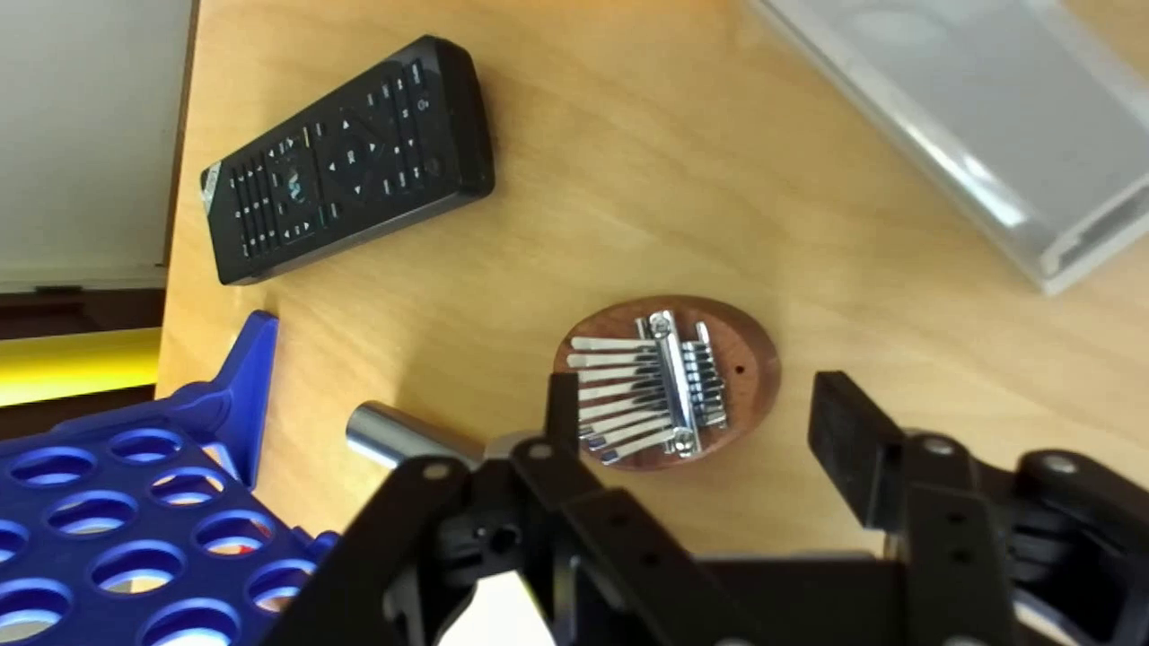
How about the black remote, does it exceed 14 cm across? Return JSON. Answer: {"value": false}
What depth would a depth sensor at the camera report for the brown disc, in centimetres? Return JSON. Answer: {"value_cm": 18.6}
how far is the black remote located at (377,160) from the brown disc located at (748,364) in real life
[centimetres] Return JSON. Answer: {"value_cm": 15.0}
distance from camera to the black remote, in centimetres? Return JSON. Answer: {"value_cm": 23.8}
